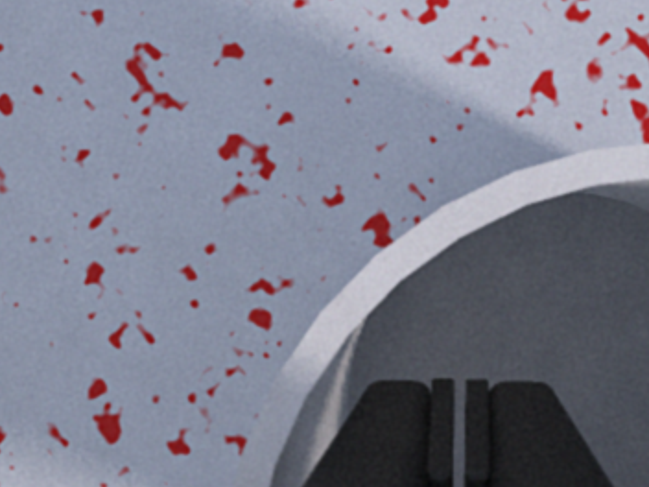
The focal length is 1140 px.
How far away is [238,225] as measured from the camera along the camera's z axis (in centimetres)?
20.3

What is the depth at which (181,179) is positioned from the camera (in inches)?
8.03

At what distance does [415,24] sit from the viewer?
0.20m

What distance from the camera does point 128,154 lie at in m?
0.20

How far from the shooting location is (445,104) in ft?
0.65
